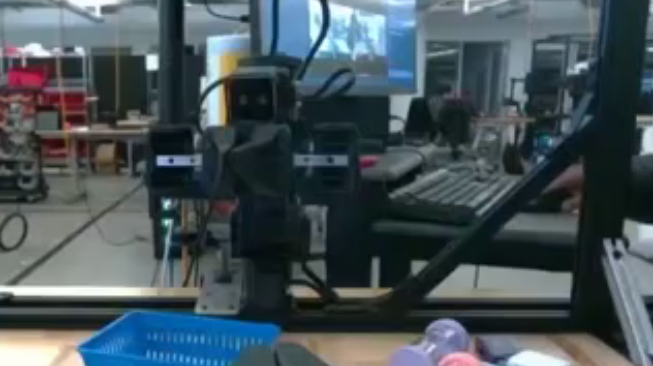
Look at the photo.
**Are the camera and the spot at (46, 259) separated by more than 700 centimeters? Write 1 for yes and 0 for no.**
0

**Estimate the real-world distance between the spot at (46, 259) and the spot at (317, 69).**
~329.6 centimeters.

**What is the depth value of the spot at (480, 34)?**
~521.6 centimeters.

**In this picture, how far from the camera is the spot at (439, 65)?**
~520.5 centimeters.

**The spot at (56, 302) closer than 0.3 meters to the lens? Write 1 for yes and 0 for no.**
0

